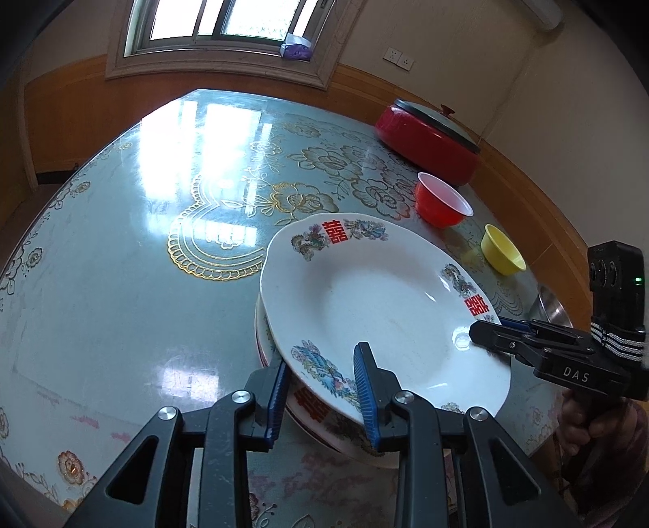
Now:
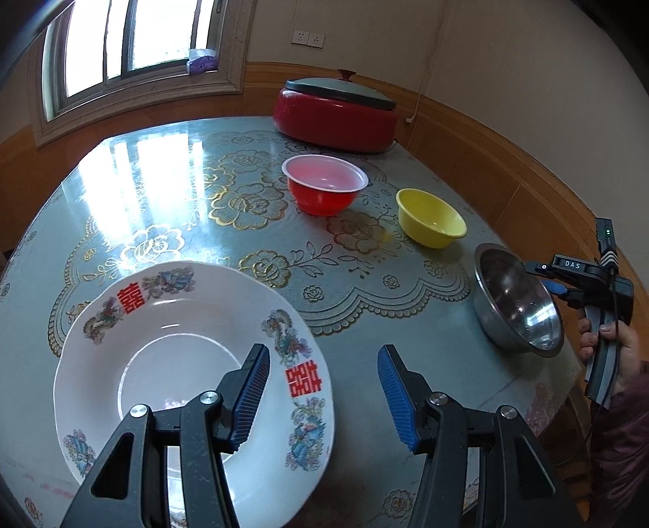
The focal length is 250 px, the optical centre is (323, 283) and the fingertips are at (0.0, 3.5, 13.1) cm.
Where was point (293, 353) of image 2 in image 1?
[466, 290]
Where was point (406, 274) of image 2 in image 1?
[488, 286]
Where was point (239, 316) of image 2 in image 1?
[426, 267]
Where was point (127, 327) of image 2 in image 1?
[333, 254]
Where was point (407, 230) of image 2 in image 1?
[487, 255]
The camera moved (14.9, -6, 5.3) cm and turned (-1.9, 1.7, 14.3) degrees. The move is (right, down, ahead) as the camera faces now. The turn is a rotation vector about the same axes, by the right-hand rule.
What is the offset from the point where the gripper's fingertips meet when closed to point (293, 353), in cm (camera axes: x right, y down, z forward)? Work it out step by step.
Same point in image 1: (466, 290)
Lens distortion: too large to triangulate
Estimated depth ≈ 15.5 cm
Right of the camera ≈ -1.9 cm
Down from the camera ≈ 4.5 cm
From the fingertips = (right, down, depth) - fingertips = (-1.9, 4.5, 15.5) - (0.0, 3.5, 13.1) = (-1.9, 1.0, 2.4) cm
Would the fingertips close on that exact spot? no
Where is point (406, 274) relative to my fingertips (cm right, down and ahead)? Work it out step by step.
Same point in image 1: (488, 286)
Lens distortion: too large to triangulate
Estimated depth ≈ 29.5 cm
Right of the camera ≈ 10.2 cm
Down from the camera ≈ -1.1 cm
From the fingertips = (right, down, depth) - fingertips = (10.2, -1.1, 29.5) - (0.0, 3.5, 13.1) = (10.2, -4.6, 16.4) cm
Would the fingertips close on that exact spot? no
